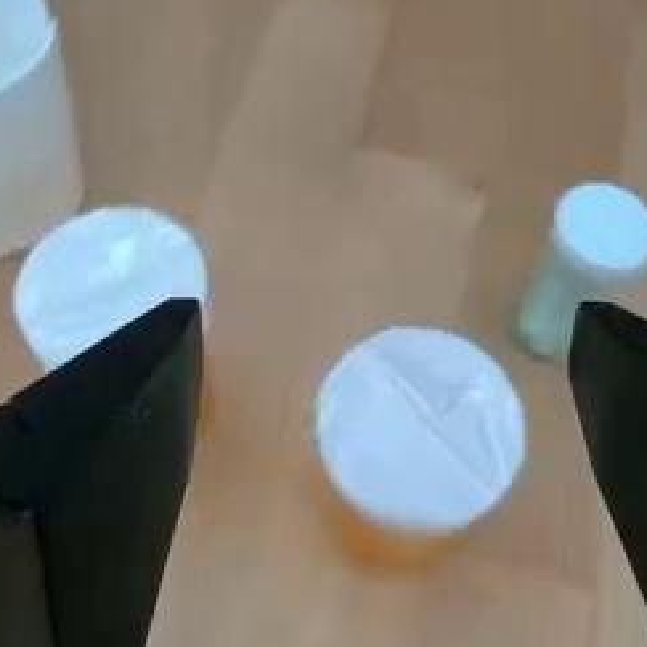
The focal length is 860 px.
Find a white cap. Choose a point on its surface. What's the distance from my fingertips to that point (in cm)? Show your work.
Where the fingertips would meet: pixel (387, 355), depth ≈ 11.0 cm
White cap: pixel (420, 407), depth ≈ 18.7 cm
Ahead = object depth − fingertip depth = 18.7 − 11.0 = 7.7 cm
Right of the fingertips ≈ 1.4 cm
Down from the fingertips ≈ 2.5 cm
Distance = √(ahead² + right² + down²) = √(7.7² + 1.4² + 2.5²) = 8.2 cm
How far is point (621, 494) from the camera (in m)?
0.089
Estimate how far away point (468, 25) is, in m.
0.350
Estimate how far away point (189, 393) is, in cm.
10.1
